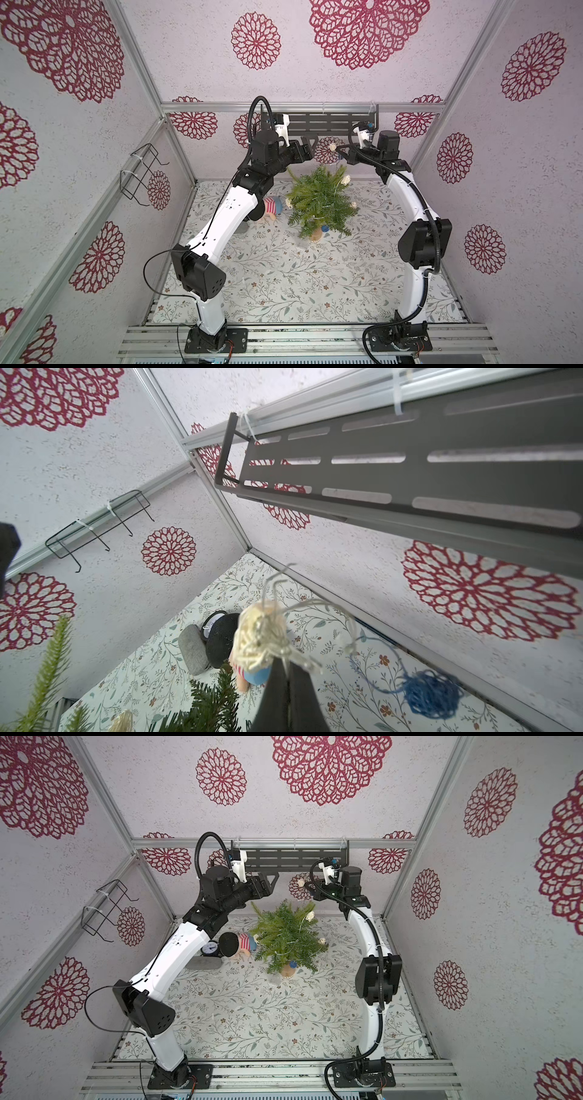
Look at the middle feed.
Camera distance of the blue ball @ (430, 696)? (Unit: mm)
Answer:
around 332 millimeters
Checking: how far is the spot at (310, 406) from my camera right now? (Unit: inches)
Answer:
around 9.2 inches
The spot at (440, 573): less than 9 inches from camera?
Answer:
no
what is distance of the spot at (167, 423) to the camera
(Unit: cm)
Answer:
around 63.0 centimeters
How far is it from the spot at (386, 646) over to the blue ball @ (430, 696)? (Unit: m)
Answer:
around 0.093 meters
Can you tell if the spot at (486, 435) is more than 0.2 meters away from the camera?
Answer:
no
